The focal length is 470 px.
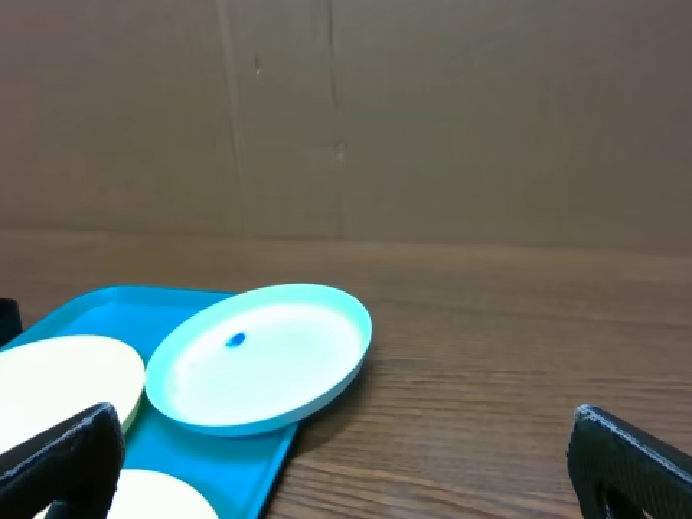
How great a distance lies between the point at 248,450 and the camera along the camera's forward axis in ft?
1.05

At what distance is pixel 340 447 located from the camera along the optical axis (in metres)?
0.32

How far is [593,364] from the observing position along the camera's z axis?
384 millimetres

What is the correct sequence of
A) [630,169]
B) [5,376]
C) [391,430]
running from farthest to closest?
[630,169] → [5,376] → [391,430]

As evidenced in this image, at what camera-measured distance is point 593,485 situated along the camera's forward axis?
0.284ft

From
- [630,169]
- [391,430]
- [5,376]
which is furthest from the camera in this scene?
[630,169]

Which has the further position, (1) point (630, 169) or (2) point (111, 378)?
(1) point (630, 169)

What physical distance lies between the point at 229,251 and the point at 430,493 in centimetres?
44.1

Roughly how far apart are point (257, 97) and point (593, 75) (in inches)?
15.47

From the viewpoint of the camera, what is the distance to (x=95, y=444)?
0.09m

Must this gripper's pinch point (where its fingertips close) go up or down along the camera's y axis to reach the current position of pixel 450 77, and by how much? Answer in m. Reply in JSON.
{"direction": "up", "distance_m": 0.243}

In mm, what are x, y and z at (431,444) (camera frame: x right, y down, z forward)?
(58, 126, 318)

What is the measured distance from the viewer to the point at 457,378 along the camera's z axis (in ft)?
1.24

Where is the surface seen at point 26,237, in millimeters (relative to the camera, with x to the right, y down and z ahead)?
(-514, -36, 744)

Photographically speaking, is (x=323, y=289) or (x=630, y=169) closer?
(x=323, y=289)

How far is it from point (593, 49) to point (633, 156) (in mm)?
126

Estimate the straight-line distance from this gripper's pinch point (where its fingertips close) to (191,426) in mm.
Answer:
257

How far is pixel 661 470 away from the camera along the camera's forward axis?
0.225 ft

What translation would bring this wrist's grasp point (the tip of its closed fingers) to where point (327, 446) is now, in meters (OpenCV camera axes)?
(-0.012, 0.095, 0.228)

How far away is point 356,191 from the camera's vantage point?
2.036 ft

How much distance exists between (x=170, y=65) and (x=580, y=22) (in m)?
0.49

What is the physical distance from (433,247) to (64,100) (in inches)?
22.54

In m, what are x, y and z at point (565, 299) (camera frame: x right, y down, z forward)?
(0.225, 0.041, 0.478)

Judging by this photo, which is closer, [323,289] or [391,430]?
[391,430]

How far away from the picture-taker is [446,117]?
554mm

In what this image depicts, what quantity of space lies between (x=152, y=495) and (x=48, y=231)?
2.112 ft

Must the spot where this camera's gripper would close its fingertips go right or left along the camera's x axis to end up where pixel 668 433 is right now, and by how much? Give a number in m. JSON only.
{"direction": "right", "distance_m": 0.218}
